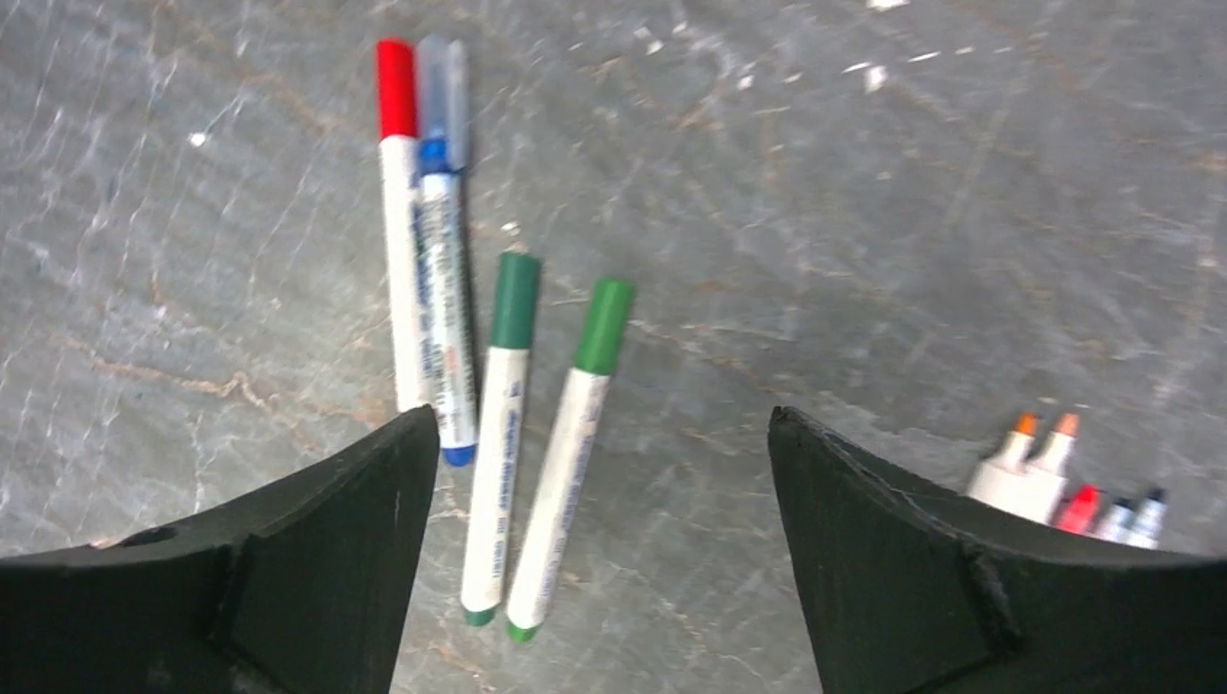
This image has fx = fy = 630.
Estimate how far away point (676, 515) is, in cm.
21.2
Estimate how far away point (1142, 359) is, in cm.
20.9
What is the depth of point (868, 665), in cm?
9.4
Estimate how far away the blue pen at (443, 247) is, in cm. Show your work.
Actual span: about 13.4 cm
Endpoints: (437, 36), (451, 462)
Span in the image = sqrt((451 - 437)^2 + (462 - 36)^2) = 426 px
Distance from the camera = focal length * actual span / span in the image = 630 * 13.4 / 426 = 19.8 cm
